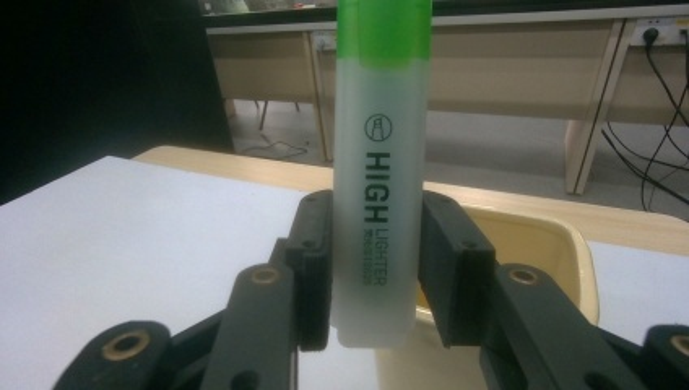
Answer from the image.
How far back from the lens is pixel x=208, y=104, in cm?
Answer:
~137.3 cm
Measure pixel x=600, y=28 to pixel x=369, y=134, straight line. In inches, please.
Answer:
~61.1 in
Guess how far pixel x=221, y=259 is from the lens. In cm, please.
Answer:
~34.6 cm
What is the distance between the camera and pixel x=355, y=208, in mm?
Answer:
~87 mm
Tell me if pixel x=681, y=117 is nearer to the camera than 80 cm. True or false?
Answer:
false
